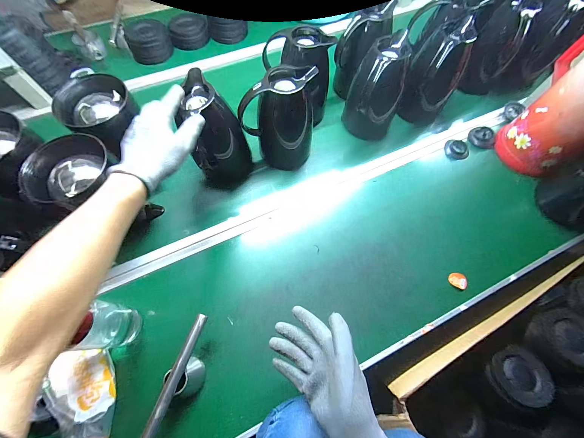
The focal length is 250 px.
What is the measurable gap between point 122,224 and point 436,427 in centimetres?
74.6

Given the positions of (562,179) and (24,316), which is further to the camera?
(562,179)

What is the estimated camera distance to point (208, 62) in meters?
0.785

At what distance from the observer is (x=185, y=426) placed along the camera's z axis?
1.337 ft

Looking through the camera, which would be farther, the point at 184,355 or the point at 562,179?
the point at 562,179

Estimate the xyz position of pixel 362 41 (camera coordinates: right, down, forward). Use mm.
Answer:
(168, -425, 598)

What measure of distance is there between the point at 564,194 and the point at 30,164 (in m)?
1.043

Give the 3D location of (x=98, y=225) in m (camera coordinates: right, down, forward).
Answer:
(-0.213, 0.008, 0.274)

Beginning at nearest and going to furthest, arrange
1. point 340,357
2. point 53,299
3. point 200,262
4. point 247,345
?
point 53,299
point 340,357
point 247,345
point 200,262

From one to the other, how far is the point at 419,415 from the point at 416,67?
0.820 m

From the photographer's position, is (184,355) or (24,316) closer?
(24,316)

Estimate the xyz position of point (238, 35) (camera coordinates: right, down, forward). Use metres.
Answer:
(-0.179, -0.613, 0.833)

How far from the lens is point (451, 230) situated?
1.912ft

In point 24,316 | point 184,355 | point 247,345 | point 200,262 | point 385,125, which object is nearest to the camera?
point 24,316

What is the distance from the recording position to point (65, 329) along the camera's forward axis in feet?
0.763

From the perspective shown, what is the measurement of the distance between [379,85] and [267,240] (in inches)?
17.11

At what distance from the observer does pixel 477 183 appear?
2.052ft

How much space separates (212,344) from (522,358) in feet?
2.092

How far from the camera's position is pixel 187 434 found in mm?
406

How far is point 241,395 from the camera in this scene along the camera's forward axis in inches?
17.01

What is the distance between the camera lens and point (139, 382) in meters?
0.431

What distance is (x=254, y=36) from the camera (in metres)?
0.838

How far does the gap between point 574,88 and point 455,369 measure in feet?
2.084
